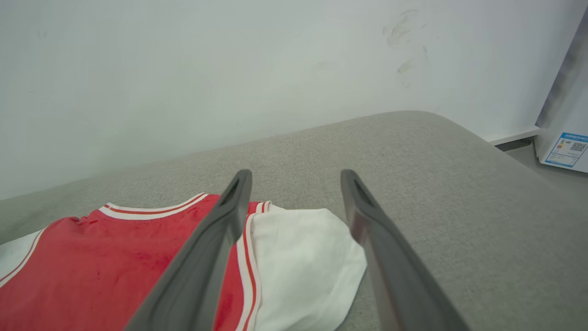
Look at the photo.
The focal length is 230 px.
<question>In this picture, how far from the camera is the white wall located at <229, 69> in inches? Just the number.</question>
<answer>19.4</answer>
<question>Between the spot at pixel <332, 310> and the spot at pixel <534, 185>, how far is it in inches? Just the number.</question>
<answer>10.6</answer>
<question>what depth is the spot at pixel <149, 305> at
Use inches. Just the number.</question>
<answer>2.1</answer>
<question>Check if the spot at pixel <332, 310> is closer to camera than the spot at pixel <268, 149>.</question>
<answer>yes</answer>
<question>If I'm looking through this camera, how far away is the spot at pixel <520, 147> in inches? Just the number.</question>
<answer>31.6</answer>
